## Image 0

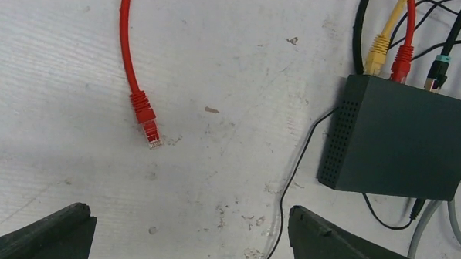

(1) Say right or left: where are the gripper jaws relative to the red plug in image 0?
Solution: left
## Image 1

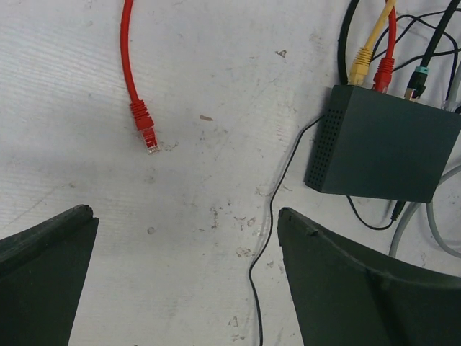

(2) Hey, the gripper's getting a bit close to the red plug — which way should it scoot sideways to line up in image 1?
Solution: right
